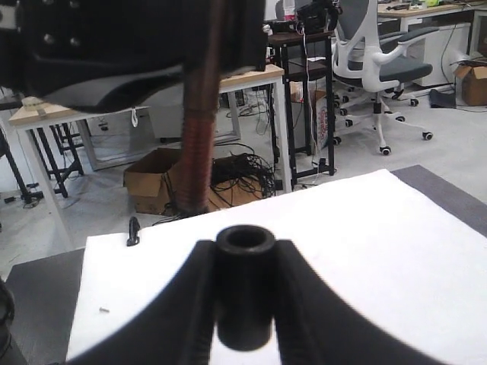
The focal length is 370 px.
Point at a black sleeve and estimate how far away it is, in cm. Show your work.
Pixel: (244, 285)
Edge pixels: (245, 224), (245, 350)
Size in the image = 350 - 224 = 126 px
True size ≈ 3.7 cm
Distance from the camera = focal length × true size / size in the image = 370 × 3.7 / 126 = 10.9 cm
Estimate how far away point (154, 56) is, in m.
0.092
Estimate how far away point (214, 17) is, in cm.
8.8
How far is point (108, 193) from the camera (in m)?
2.303
